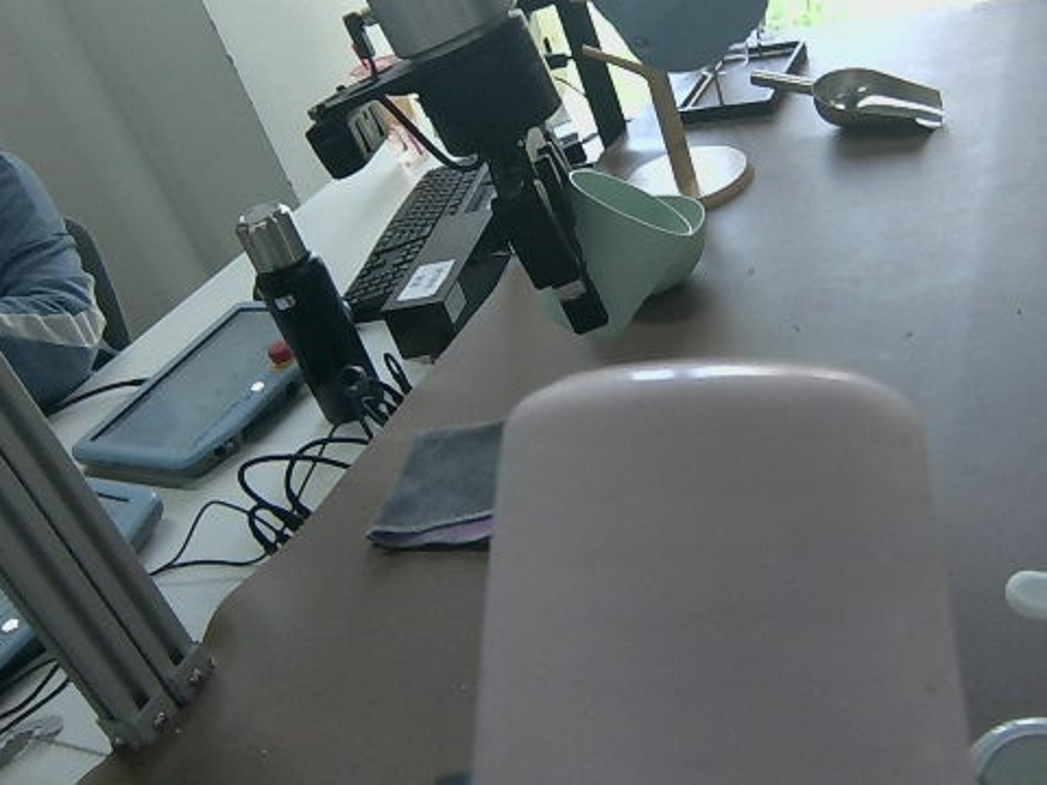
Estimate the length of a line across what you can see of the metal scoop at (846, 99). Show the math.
True span ~ 7.5 cm
Opposite edges: (846, 127), (848, 68)
Span in the image = sqrt((848 - 846)**2 + (127 - 68)**2) = 59 px
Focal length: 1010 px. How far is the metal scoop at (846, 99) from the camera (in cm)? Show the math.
Depth = focal length * true span / span in the image = 1010 * 7.5 / 59 = 128.4 cm
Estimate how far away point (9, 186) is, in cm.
135.4
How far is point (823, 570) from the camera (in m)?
0.08
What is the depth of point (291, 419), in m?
1.16
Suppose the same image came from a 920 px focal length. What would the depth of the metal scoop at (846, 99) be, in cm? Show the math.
Depth = focal length * true span / span in the image = 920 * 7.5 / 59 = 116.9 cm
